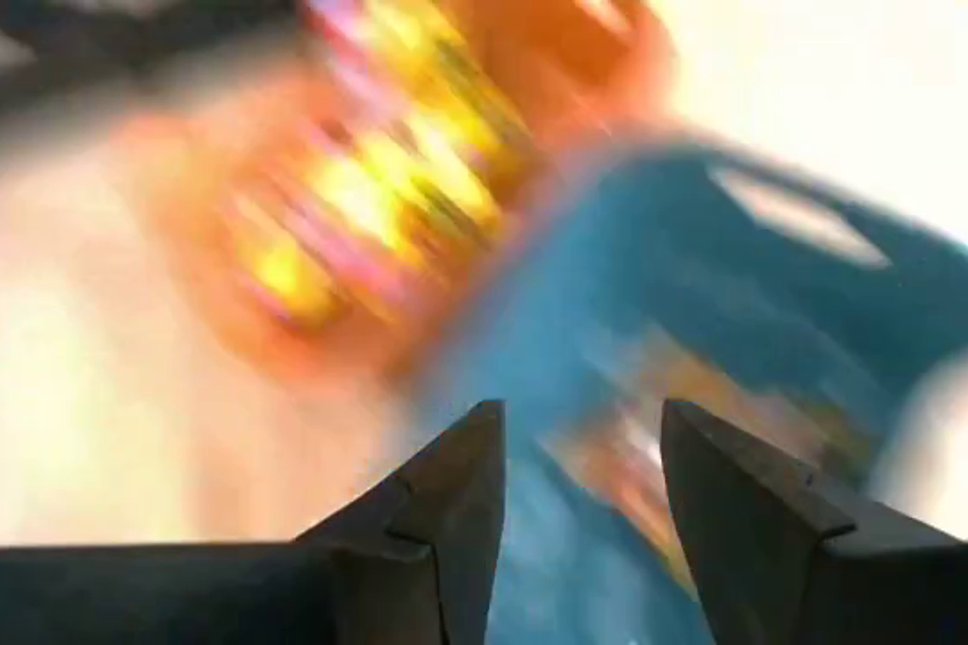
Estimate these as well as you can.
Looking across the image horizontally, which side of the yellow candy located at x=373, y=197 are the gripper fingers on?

right

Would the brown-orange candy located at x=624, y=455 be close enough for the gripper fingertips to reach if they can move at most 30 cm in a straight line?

yes

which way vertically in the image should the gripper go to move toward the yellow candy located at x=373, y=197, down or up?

up

